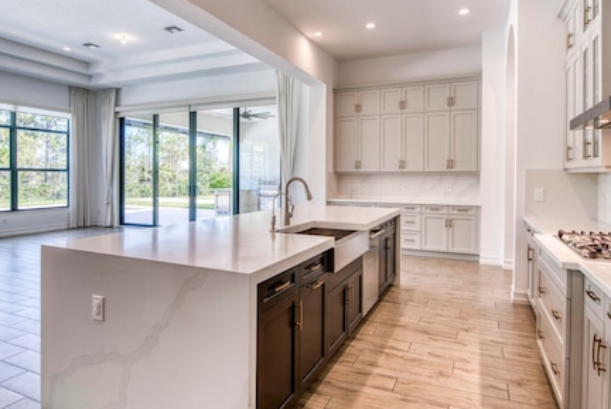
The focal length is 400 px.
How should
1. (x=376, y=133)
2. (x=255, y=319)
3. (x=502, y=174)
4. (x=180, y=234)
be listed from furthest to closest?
(x=376, y=133), (x=502, y=174), (x=180, y=234), (x=255, y=319)

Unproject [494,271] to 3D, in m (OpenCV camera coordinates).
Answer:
(2.48, 0.85, 5.62)

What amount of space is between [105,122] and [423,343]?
8242mm

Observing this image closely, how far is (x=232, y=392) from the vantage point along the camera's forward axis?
1.71 metres

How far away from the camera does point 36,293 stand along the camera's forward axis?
423 centimetres

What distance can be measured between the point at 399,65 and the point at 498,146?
209 cm

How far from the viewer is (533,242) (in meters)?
3.37

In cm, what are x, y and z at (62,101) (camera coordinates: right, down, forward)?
(-527, -225, 830)

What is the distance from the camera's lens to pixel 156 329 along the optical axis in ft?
6.04

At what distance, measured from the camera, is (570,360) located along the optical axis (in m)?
2.13

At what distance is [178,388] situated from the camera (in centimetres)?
182

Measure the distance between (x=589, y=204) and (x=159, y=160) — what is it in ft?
24.9

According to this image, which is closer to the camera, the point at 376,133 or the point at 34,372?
the point at 34,372

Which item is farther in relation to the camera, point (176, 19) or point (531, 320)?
point (176, 19)

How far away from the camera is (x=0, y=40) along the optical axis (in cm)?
618

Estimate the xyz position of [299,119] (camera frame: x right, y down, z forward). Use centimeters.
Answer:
(-13, -149, 694)

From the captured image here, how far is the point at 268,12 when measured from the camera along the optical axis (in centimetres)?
465

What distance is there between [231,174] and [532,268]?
5.50m

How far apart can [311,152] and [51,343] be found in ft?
16.5

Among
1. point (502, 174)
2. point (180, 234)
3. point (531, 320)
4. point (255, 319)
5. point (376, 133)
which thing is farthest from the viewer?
point (376, 133)

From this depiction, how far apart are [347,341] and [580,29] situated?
3001 mm

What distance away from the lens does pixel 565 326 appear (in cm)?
215

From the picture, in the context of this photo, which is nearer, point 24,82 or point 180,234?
point 180,234
